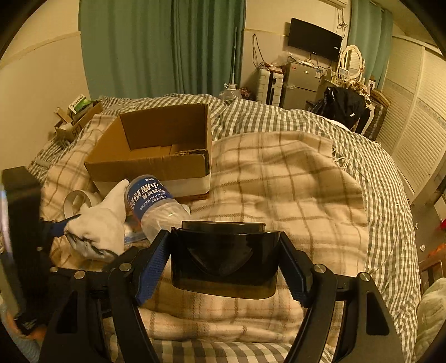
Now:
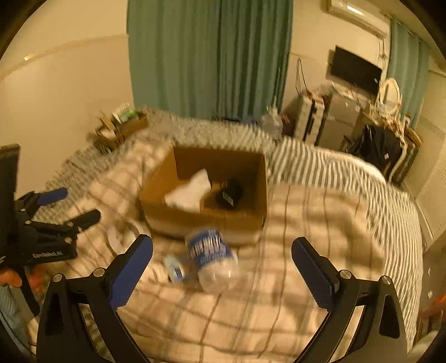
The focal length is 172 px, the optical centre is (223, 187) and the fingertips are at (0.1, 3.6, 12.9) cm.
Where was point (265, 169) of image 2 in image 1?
[209, 117]
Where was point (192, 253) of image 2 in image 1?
[131, 202]
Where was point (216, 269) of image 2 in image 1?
[159, 214]
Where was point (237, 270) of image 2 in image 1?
[188, 218]
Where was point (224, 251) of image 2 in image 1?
[164, 192]
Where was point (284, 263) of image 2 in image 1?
[241, 207]
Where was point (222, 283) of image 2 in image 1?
[168, 228]
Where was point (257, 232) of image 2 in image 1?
[206, 178]
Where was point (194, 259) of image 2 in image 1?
[134, 208]
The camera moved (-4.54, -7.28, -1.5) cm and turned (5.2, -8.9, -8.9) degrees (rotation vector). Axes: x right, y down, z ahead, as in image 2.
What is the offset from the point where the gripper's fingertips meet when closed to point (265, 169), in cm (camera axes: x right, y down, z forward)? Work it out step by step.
Match in image 1: (209, 117)
Lens distortion: too large to triangulate
Estimated depth ≈ 33.7 cm
Right of the camera ≈ 8.5 cm
Down from the camera ≈ -3.6 cm
From the fingertips = (right, down, depth) - fingertips = (8.5, -3.6, 33.7) - (0.1, 3.6, 12.9) = (8.4, -7.2, 20.8) cm
Is that point where the fingertips would close? no
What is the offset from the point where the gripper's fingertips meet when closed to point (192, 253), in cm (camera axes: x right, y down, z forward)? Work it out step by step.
Match in image 1: (131, 202)
Lens distortion: too large to triangulate
Estimated depth ≈ 23.8 cm
Right of the camera ≈ -4.5 cm
Down from the camera ≈ 9.7 cm
From the fingertips = (right, down, depth) - fingertips = (-4.5, 9.7, 23.8) - (0.1, 3.6, 12.9) = (-4.6, 6.1, 10.9) cm
Is that point where the fingertips would close? no
